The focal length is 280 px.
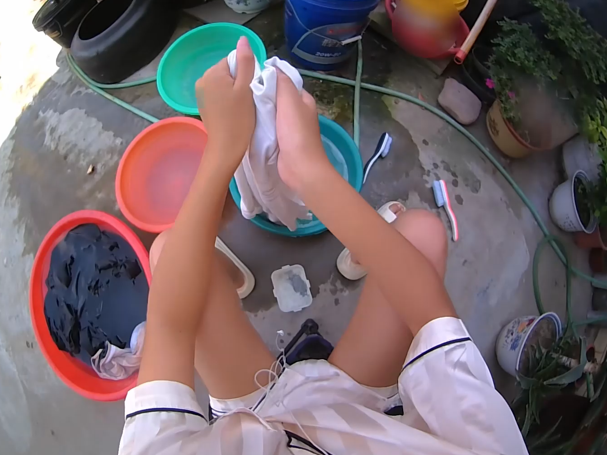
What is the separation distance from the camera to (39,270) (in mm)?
619

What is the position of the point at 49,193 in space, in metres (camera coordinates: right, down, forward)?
(-1.126, -0.140, 0.849)

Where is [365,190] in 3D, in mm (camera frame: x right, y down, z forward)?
(192, -111, 831)

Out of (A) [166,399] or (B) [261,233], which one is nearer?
(A) [166,399]

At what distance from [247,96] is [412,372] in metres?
0.326

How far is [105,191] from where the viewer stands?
2.745 ft

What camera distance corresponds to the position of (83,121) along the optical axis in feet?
2.939

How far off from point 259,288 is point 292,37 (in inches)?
33.12

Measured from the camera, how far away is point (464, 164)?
34.06 inches

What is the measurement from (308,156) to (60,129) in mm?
1401

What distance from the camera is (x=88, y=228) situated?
66.5cm

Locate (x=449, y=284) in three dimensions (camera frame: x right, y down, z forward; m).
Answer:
(0.457, 0.179, 0.769)

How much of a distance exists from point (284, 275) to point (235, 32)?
833mm

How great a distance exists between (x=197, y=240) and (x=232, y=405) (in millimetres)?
325

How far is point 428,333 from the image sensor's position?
26.3 centimetres

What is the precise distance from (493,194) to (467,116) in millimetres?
295

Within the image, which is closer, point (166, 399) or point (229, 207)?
point (166, 399)

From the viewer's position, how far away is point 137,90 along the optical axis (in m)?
0.909

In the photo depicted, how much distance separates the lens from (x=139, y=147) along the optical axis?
72.6cm

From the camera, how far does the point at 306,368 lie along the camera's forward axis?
0.474 m
